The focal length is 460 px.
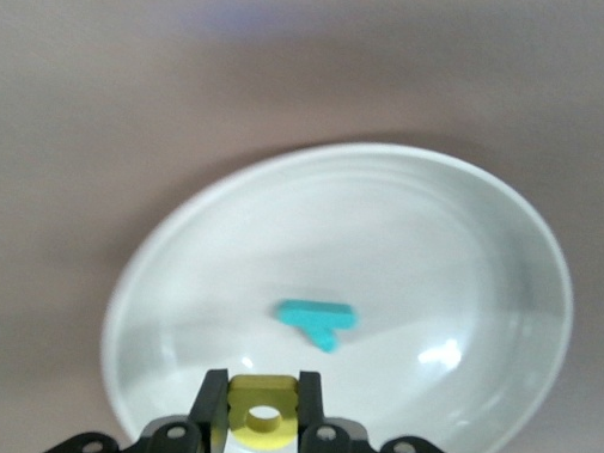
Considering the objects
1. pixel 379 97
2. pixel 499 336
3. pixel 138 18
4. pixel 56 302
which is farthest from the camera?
pixel 499 336

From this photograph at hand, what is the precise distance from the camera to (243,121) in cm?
17.3

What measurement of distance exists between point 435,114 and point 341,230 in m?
0.059

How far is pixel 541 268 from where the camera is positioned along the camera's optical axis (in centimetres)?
19.4

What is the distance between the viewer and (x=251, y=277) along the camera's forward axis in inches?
7.71

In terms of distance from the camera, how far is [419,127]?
182 mm

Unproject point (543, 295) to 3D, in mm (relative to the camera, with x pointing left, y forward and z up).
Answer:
(-105, 201, -30)

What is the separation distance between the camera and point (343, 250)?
0.195 metres

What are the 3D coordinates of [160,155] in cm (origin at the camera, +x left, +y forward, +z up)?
(5.4, 17.5, 2.7)

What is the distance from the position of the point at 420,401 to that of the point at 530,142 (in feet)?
0.452

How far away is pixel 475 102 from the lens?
0.592 ft

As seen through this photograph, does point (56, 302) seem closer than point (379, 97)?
No

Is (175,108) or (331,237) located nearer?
(175,108)

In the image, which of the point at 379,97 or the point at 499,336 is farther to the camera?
the point at 499,336

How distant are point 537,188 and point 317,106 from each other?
0.103m

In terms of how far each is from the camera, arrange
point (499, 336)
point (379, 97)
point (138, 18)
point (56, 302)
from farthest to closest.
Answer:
point (499, 336) > point (56, 302) > point (379, 97) > point (138, 18)

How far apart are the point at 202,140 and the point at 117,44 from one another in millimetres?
43

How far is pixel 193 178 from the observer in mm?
181

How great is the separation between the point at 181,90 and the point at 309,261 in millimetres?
84

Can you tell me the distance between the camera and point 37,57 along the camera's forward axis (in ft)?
0.514

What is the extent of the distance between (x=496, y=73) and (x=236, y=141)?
4.04 inches

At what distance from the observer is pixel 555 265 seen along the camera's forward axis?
0.189 m

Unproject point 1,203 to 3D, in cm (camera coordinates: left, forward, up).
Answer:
(11.6, 17.6, 0.9)
